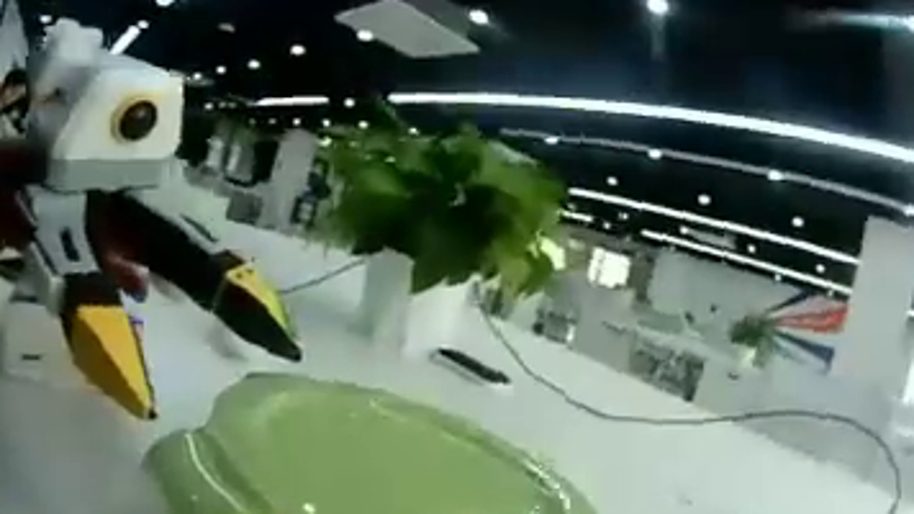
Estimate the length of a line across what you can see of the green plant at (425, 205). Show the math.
Real size: about 26.3 cm
Edges: (343, 190), (550, 230)
Size in the image = sqrt((550 - 343)^2 + (230 - 190)^2) = 211 px
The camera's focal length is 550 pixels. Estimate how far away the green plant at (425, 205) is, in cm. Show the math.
Distance = focal length * real size / size in the image = 550 * 26.3 / 211 = 68.6 cm
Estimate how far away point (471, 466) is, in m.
0.232
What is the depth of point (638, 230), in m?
5.466
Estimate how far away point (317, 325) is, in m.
0.747
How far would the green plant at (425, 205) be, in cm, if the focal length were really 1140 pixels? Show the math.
Distance = focal length * real size / size in the image = 1140 * 26.3 / 211 = 142.1 cm
